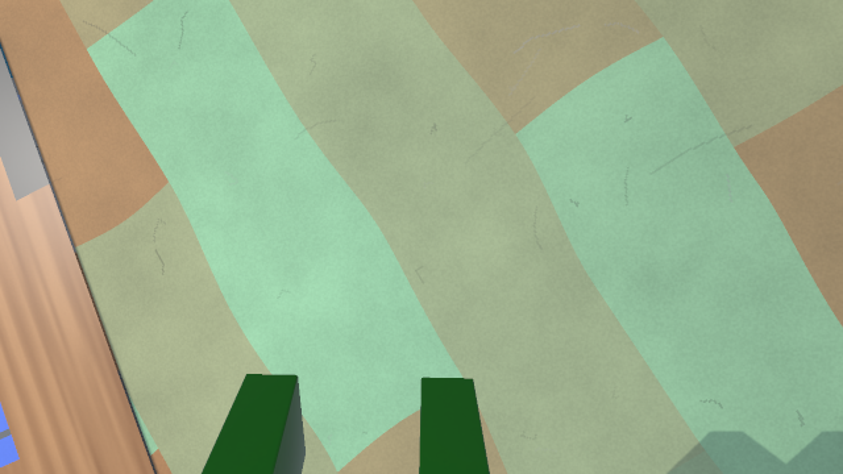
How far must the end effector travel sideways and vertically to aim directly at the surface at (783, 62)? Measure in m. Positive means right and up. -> +0.100, +0.033
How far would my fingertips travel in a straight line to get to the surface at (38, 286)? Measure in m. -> 0.146
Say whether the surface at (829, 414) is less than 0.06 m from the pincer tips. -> no
